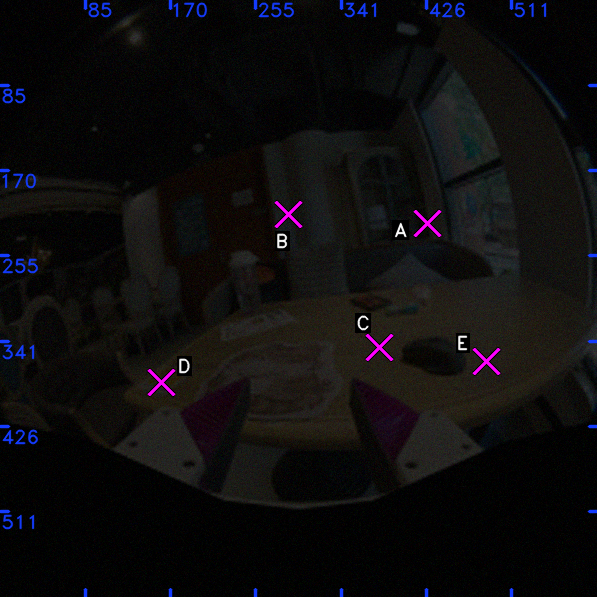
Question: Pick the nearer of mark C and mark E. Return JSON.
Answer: {"estimate": "mark E"}

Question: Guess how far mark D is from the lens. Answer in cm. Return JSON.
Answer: {"estimate_cm": 40.5}

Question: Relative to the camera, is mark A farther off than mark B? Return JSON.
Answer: {"estimate": false}

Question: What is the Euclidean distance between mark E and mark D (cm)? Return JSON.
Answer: {"estimate_cm": 61.4}

